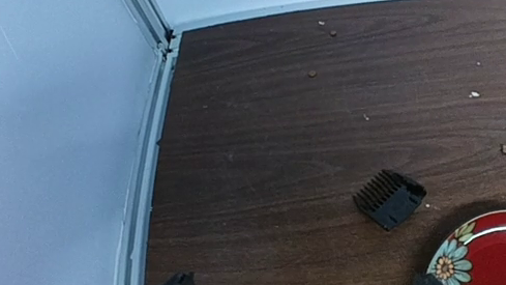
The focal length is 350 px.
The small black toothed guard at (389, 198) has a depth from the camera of 0.30m.
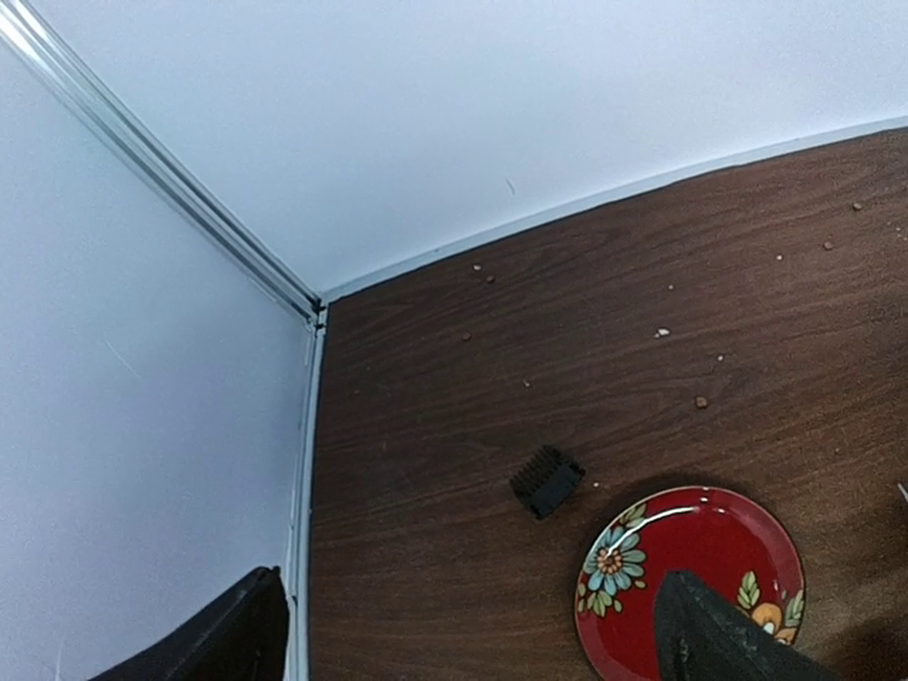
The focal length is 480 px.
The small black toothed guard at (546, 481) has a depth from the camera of 0.35m.
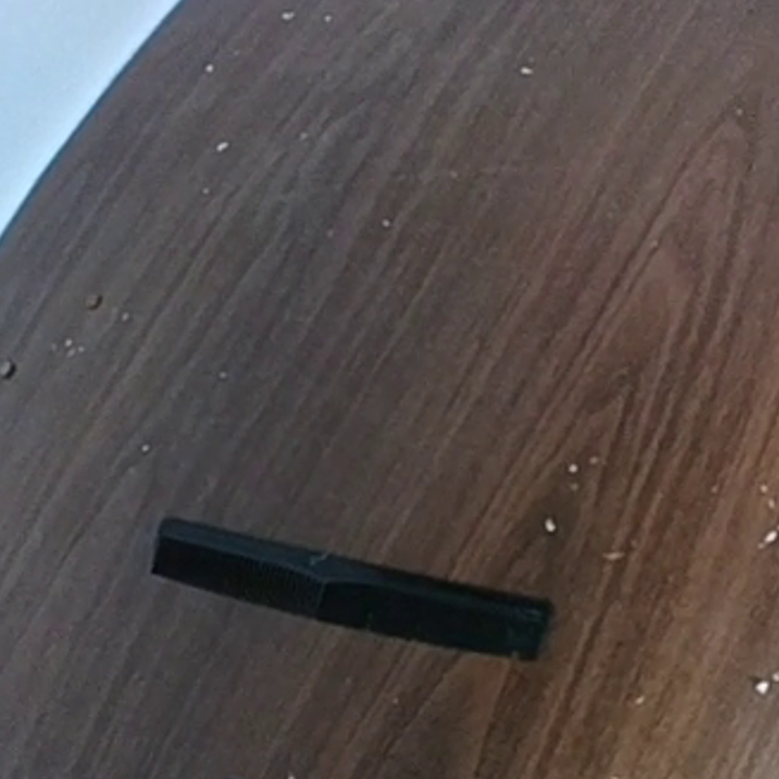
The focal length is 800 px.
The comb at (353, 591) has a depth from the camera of 0.29m.
